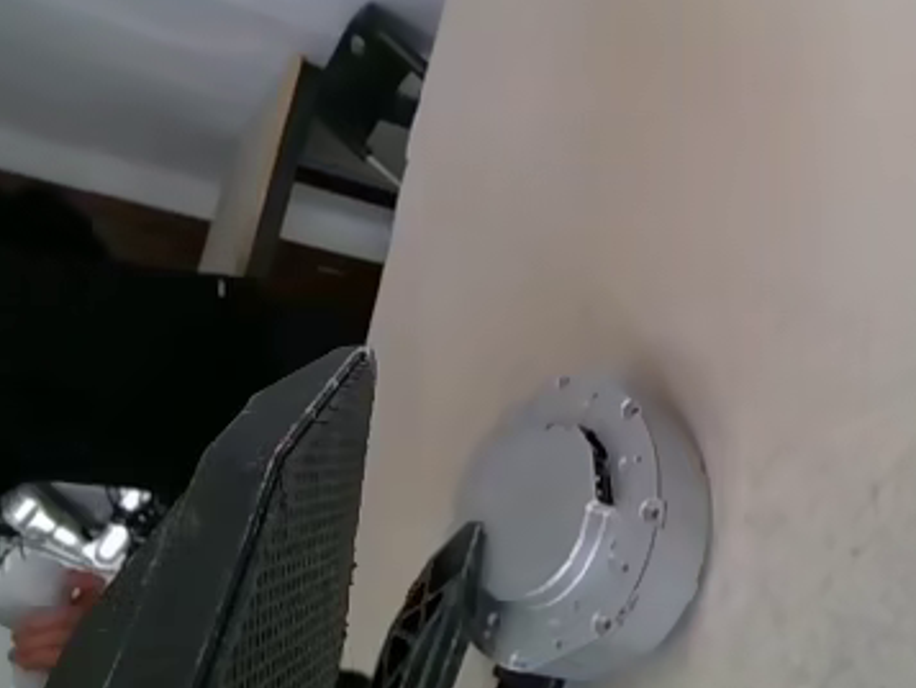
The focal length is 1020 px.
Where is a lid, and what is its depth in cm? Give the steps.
Position in the image: (565, 504)
Endpoints: (571, 379), (602, 675)
Apparent size = √((602 - 571)² + (675 - 379)²) = 298 px
Actual size ≈ 9.3 cm
Distance = focal length · actual size / apparent size = 1020 · 9.3 / 298 = 31.8 cm
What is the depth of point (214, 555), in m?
0.070
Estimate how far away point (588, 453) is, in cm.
30.6
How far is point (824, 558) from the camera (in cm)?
25.0
